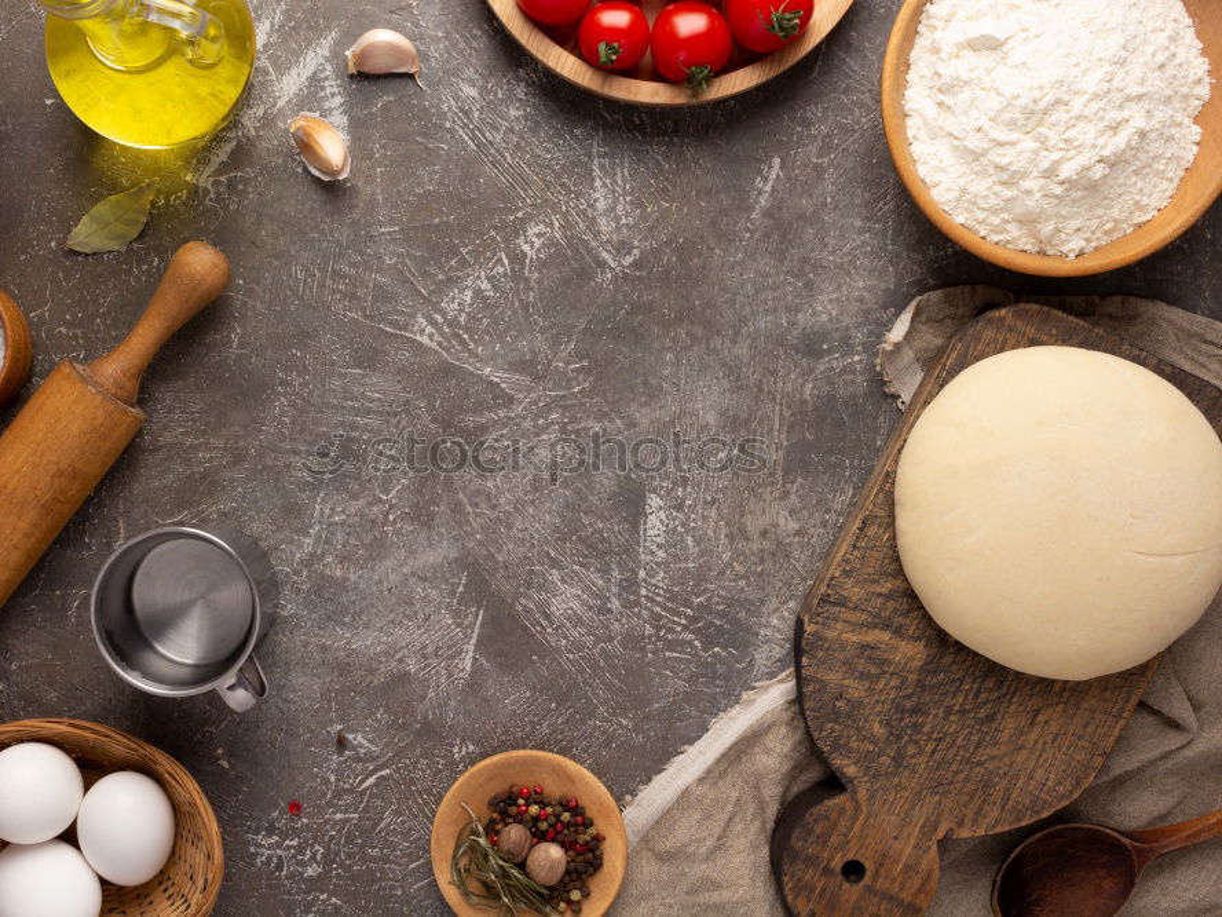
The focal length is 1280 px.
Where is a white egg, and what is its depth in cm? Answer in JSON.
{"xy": [127, 828], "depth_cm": 58.9}
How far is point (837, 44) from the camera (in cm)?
65.1
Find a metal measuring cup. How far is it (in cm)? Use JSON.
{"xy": [186, 613], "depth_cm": 62.3}
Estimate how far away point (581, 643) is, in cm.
66.0
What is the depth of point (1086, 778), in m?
0.63
